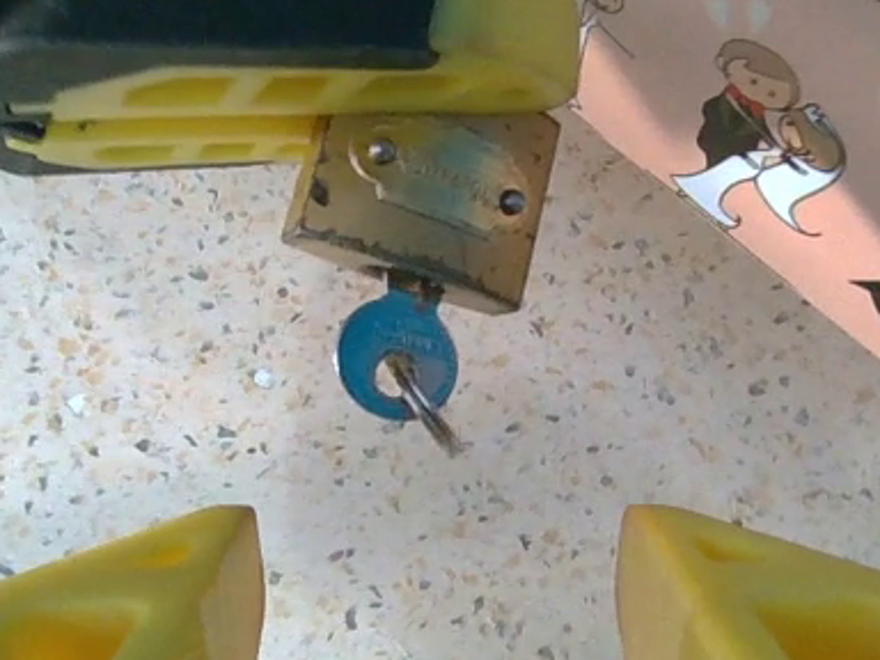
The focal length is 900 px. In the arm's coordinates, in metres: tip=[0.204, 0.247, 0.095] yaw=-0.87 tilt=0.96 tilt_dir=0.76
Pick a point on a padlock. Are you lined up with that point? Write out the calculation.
Padlock: at (427, 207)
Going straight down, the gripper lands at: (473, 623)
Gap right in the image ~ 0.000 m
Gap up in the image ~ 0.037 m
Image right, in the arm's axes = (cos(yaw), sin(yaw)) = (cos(-0.87), sin(-0.87)) = (0.645, -0.764)
Image up, in the arm's axes = (-sin(yaw), cos(yaw)) = (0.764, 0.645)
Move = gap right * image right + gap up * image up = 0.000 * (0.645, -0.764) + 0.037 * (0.764, 0.645) = (0.028, 0.024) m
Goal = tip + move = (0.204, 0.247) + (0.028, 0.024) = (0.232, 0.271) m
Distance to move = sqrt(0.028**2 + 0.024**2) = 0.037 m
Lined up (within 0.02 m)? 0.037 >= 0.02, so no
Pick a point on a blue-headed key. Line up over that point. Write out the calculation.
Blue-headed key: at (390, 351)
Going straight down, the gripper lands at: (473, 623)
Gap right in the image ~ -0.006 m
Gap up in the image ~ 0.024 m
Image right, in the arm's axes = (cos(yaw), sin(yaw)) = (cos(-0.87), sin(-0.87)) = (0.645, -0.764)
Image up, in the arm's axes = (-sin(yaw), cos(yaw)) = (0.764, 0.645)
Move = gap right * image right + gap up * image up = -0.006 * (0.645, -0.764) + 0.024 * (0.764, 0.645) = (0.014, 0.020) m
Goal = tip + move = (0.204, 0.247) + (0.014, 0.020) = (0.218, 0.267) m
Distance to move = sqrt(0.014**2 + 0.020**2) = 0.024 m
Lined up already (within 0.02 m)? 0.024 >= 0.02, so no
